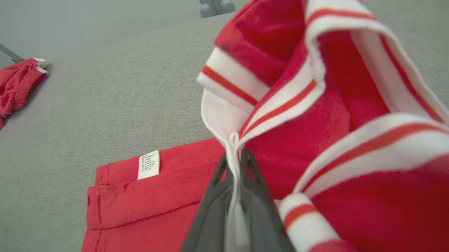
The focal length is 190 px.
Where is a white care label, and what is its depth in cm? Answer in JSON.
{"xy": [150, 159], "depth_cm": 23.0}
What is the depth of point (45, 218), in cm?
26.5
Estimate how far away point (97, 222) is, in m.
0.22
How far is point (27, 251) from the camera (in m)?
0.26
